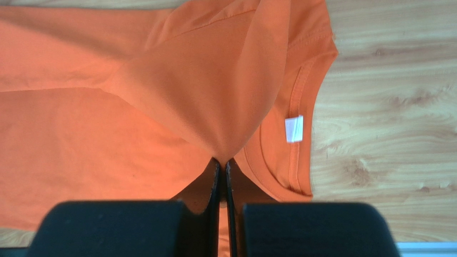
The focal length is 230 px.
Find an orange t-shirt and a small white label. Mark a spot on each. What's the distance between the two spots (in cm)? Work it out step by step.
Orange t-shirt: at (119, 71), depth: about 26.2 cm
Small white label: at (294, 122), depth: about 27.1 cm
Offset across the image: about 21.0 cm
Depth offset = 27.1 - 26.2 = 0.9 cm
Total distance = sqrt(offset across the image^2 + depth offset^2) = sqrt(21.0^2 + 0.9^2) = 21.0 cm
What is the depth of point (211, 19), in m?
0.243
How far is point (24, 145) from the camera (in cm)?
32.5
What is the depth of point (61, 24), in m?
0.261
